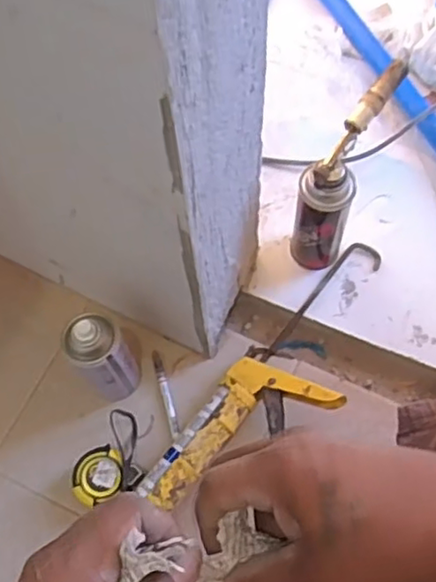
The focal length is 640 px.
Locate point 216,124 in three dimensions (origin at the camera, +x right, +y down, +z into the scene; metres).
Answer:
(-0.001, -0.129, 0.498)

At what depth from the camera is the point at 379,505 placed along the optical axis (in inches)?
10.82

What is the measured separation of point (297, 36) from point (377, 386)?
56.7 centimetres

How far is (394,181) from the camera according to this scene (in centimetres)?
91.4

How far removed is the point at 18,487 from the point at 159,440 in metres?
0.182

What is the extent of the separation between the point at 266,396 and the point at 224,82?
0.411 metres

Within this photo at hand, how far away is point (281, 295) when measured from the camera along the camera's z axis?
34.03 inches

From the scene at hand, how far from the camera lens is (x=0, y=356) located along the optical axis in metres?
0.859

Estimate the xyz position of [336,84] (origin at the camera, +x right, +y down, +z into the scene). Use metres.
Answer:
(0.179, -0.310, 0.962)

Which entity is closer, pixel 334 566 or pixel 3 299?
pixel 334 566

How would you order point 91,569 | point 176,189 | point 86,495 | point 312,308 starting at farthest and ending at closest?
point 312,308 → point 86,495 → point 176,189 → point 91,569

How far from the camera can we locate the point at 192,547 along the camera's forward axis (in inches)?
11.92

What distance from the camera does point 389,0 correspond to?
1008mm

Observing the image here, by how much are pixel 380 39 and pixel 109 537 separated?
36.60 inches

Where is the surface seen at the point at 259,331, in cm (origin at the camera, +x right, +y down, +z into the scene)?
(5.8, 5.6, 87.4)

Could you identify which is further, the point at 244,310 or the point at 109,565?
the point at 244,310

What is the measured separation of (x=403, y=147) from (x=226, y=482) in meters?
0.750

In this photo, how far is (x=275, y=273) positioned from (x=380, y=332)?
0.533 feet

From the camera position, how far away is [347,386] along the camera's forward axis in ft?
2.682

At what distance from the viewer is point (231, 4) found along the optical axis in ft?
1.418

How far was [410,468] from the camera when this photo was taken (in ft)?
0.928

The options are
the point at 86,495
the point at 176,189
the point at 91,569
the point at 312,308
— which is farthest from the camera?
the point at 312,308

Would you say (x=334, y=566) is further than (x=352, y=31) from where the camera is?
No
